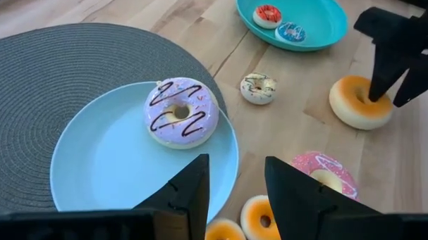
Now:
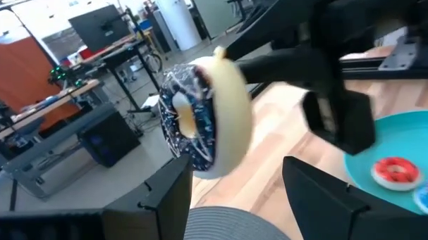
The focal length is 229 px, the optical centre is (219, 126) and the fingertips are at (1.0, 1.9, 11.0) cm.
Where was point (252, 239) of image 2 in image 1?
[151, 51]
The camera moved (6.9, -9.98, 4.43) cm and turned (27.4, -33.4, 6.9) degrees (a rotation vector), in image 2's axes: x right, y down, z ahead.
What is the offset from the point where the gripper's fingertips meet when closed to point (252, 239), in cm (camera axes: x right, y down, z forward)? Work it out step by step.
In image 1: (151, 51)
Lens distortion: small
Without the rotation = (151, 51) rotated by (-27.4, 33.4, -6.9) degrees = (289, 166)
Shift in y = 166 − 239 = -73 px
Pixels from centre = 166 − 126 = 40 px
Depth = (focal length × move down − pixels from centre × move ahead) / shift = (229 × (-9.98) − 40 × 4.43) / (-73) = (-2285.42 − 177.2) / (-73) = -2462.62 / (-73) = 33.7 cm
Right of the camera = (x − centre x) × depth / focal length = (252 − 219) × 33.7 / 229 = 4.9 cm
Down from the camera = (y − centre y) × depth / focal length = (239 − 126) × 33.7 / 229 = 16.6 cm
Offset = (right, down, depth) − fingertips = (4.9, 16.6, 33.7) − (1.0, 1.9, 11.0) = (3.9, 14.7, 22.7) cm
Between the fingers? no
